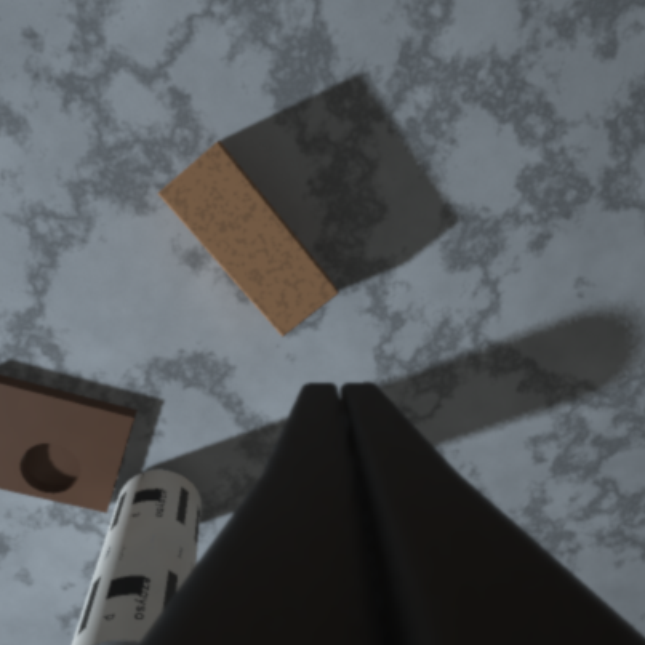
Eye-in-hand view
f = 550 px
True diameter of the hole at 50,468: 4 cm
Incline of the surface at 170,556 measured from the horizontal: 90°
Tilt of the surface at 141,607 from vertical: 0°
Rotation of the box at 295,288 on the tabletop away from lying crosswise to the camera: 53°
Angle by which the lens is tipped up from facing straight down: 21°
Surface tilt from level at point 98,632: 90°
